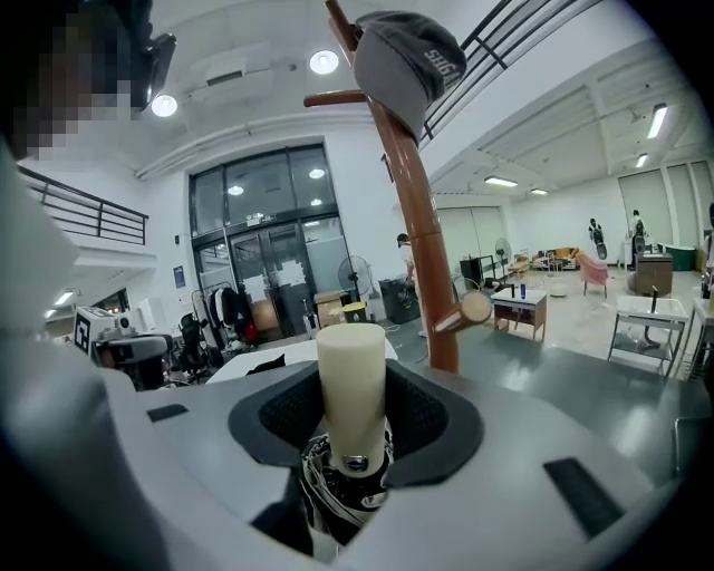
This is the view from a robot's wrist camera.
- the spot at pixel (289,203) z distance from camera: 3.46 m
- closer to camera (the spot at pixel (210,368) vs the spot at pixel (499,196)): the spot at pixel (210,368)
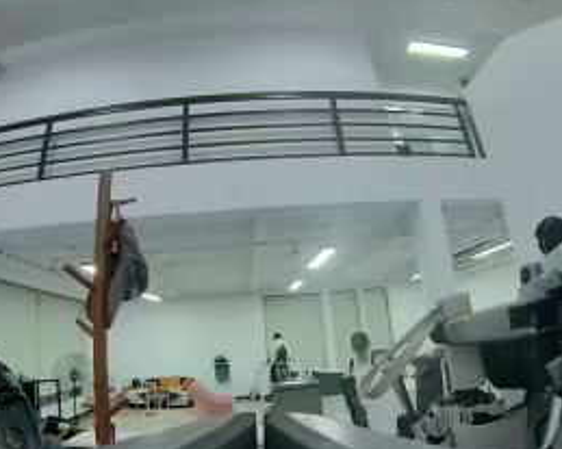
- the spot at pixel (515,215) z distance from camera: 2.88 m
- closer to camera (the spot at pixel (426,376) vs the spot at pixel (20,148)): the spot at pixel (426,376)
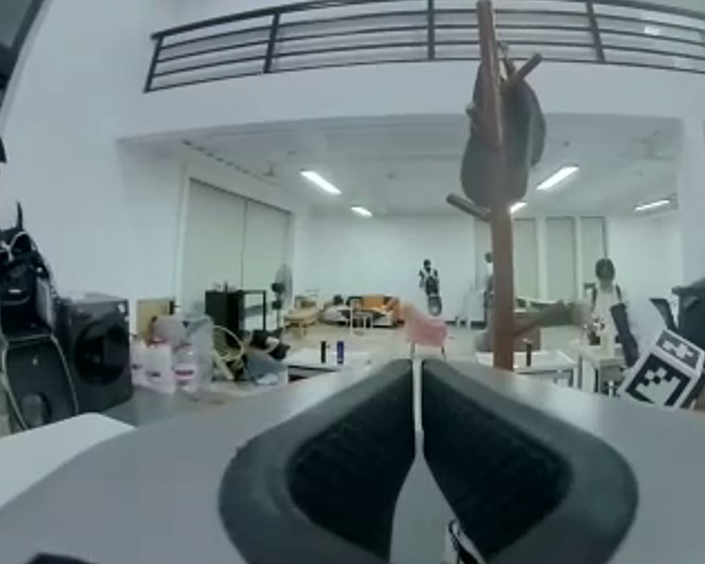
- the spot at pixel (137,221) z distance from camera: 3.47 m
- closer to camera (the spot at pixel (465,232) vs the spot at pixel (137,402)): the spot at pixel (137,402)
